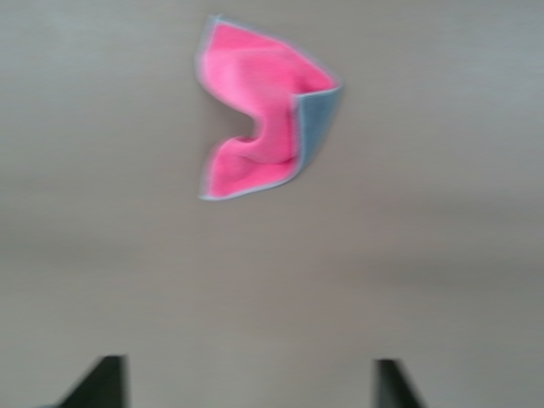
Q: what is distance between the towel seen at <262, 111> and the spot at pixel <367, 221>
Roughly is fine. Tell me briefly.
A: Around 212 millimetres, point to point.
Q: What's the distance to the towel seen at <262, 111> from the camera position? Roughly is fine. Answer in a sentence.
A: That's 478 millimetres.
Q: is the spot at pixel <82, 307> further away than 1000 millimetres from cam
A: No.
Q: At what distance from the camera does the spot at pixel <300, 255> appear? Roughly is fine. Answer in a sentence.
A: The depth is 591 millimetres.
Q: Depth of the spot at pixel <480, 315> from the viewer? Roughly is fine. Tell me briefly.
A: Approximately 606 millimetres.
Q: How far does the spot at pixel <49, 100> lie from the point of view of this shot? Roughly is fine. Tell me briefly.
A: Roughly 549 millimetres from the viewpoint.
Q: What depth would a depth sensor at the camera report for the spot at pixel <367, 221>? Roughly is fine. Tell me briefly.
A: 576 millimetres or so.
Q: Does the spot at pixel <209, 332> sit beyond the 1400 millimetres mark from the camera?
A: No.
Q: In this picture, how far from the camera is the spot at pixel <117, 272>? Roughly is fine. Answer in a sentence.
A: It's about 604 millimetres away.
